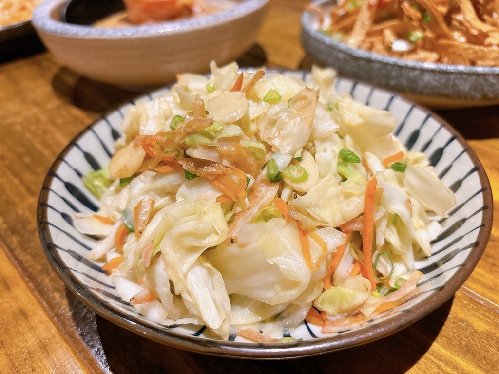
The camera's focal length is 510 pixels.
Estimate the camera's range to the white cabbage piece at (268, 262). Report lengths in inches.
approx. 7.8 in
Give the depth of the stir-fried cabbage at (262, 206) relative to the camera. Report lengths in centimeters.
approx. 21.3 cm
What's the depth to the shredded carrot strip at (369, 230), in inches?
approx. 8.5 in
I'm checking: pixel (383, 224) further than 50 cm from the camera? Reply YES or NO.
NO
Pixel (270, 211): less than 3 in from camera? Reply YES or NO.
NO
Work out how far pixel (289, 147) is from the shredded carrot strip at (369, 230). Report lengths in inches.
approx. 2.0 in
